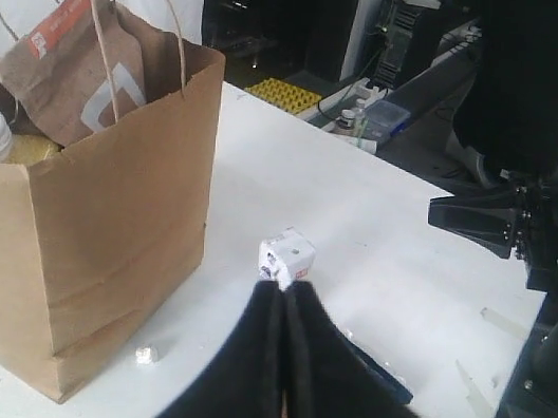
Judging by depth only, is the spot at pixel (39,272) nearer to the viewer than the spot at pixel (387,221)?
Answer:
yes
Is the spot at pixel (228,251) nearer to the point the photo was taken from than the spot at pixel (70,116)?
Answer:
no
please estimate depth for the spot at pixel (510,150)
Answer:
Somewhere near 165.1 cm.
Work out how far the spot at pixel (386,228) is from the camera's viewpoint.
Answer:
72.8 cm from the camera.
